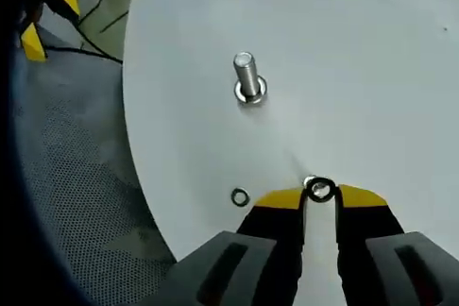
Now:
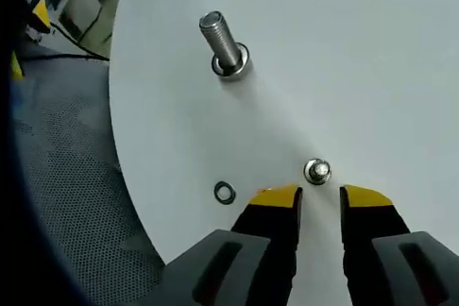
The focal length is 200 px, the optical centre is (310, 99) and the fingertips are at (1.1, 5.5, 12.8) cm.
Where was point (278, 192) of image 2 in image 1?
[284, 194]
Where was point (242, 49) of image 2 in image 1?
[261, 82]
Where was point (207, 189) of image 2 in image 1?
[224, 193]
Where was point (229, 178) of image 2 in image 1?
[244, 186]
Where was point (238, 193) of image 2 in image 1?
[251, 197]
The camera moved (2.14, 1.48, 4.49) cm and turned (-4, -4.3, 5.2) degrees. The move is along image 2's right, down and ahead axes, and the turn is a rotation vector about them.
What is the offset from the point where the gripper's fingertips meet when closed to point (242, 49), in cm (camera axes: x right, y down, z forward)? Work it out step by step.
Match in image 1: (261, 82)
Lens distortion: too large to triangulate
Depth ≈ 17.0 cm
Right of the camera ≈ -6.2 cm
Down from the camera ≈ -4.5 cm
From the fingertips = (right, down, depth) − fingertips = (-6.2, -4.5, 17.0) − (1.1, 5.5, 12.8) = (-7.3, -10.0, 4.2) cm
Between the fingers? no
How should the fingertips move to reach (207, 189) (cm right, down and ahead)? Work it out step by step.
Match in image 1: (224, 193)
Lens distortion: too large to triangulate
Depth ≈ 13.9 cm
Right of the camera ≈ -8.7 cm
Down from the camera ≈ 7.5 cm
From the fingertips = (right, down, depth) − fingertips = (-8.7, 7.5, 13.9) − (1.1, 5.5, 12.8) = (-9.8, 2.0, 1.1) cm
Between the fingers? no
